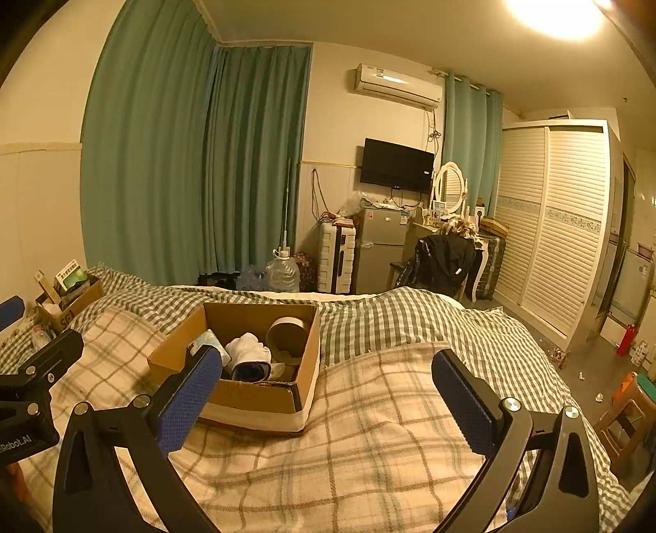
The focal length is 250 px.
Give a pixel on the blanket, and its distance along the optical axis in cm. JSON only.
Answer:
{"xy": [369, 431], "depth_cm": 25.4}

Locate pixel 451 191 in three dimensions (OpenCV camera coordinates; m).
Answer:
(1.289, -0.873, 2.310)

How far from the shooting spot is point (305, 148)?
2.137 meters

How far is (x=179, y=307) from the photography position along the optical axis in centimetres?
49.5

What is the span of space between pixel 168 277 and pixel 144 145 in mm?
949

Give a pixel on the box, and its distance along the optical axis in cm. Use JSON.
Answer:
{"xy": [254, 396], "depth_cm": 25.3}

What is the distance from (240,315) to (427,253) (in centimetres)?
125.3

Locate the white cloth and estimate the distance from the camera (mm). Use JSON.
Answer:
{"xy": [248, 349], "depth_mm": 354}

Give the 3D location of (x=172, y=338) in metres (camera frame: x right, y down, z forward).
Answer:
(-0.240, 0.098, 0.330)

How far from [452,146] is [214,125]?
2382 mm

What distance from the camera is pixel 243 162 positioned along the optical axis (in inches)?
83.23

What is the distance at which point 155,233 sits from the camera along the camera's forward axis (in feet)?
4.350

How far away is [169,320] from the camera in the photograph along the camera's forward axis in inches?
17.64

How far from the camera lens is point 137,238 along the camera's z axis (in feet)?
3.658

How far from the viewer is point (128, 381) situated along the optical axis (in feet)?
0.890

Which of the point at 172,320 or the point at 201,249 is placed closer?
the point at 172,320

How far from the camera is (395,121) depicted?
2.090 meters

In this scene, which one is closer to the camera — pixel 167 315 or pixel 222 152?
pixel 167 315

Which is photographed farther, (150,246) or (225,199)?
(225,199)

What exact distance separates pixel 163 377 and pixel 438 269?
1424mm

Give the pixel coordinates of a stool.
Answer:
(627, 414)
